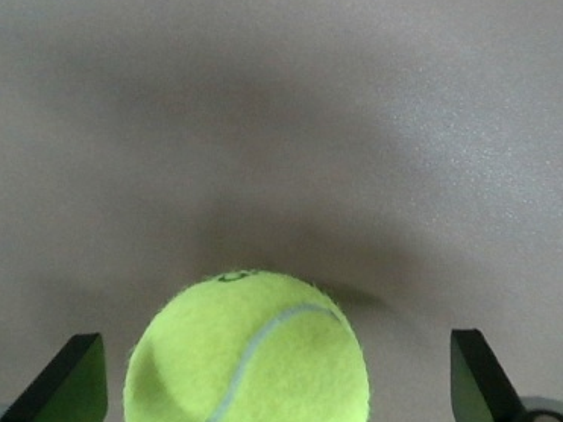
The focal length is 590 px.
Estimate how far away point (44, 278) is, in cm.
19.0
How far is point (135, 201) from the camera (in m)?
0.188
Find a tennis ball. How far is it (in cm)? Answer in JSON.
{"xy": [245, 398], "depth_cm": 13.8}
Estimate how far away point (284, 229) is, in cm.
18.8
